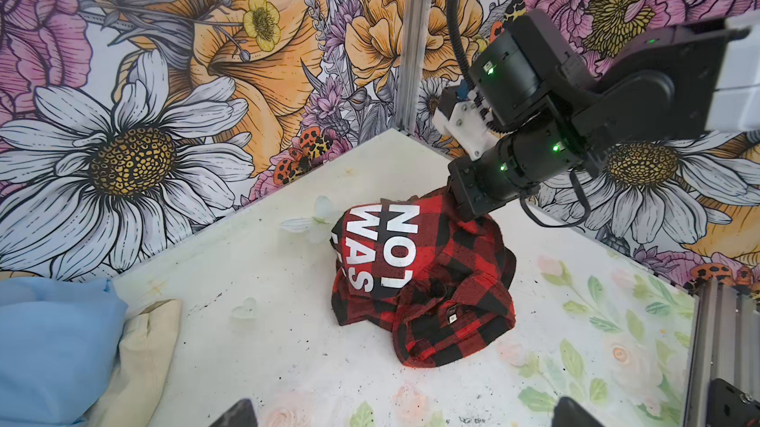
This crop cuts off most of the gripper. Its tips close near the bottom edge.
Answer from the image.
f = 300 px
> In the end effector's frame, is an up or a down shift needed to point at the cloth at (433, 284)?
down
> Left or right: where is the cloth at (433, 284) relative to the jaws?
right
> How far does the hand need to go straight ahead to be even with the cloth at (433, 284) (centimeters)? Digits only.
25.9
